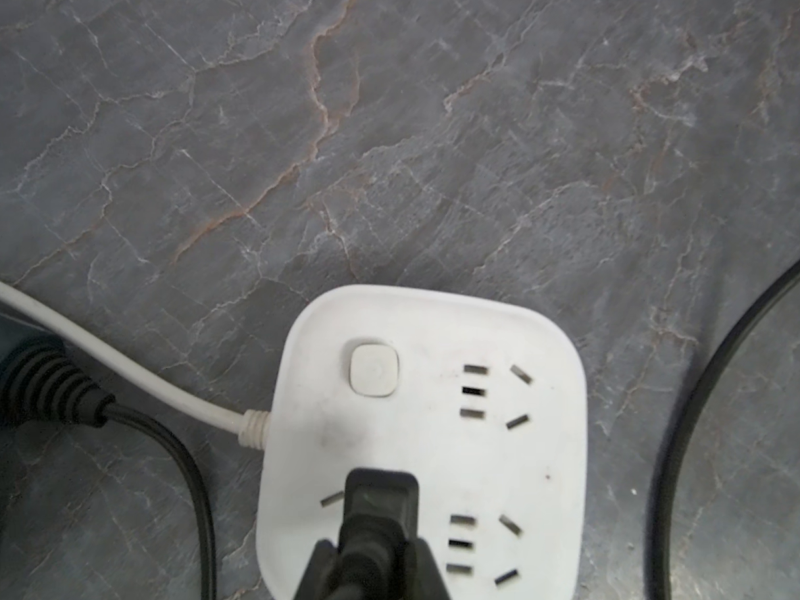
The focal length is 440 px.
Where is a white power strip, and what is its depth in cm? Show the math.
Position in the image: (436, 386)
Opposite edges: (266, 447), (584, 489)
Apparent size = sqrt((584 - 266)**2 + (489 - 447)**2) = 321 px
True size ~ 9.5 cm
Distance = focal length * true size / apparent size = 440 * 9.5 / 321 = 13.0 cm
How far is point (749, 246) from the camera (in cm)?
17.7
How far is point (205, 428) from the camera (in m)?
0.163
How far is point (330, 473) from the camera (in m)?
0.130
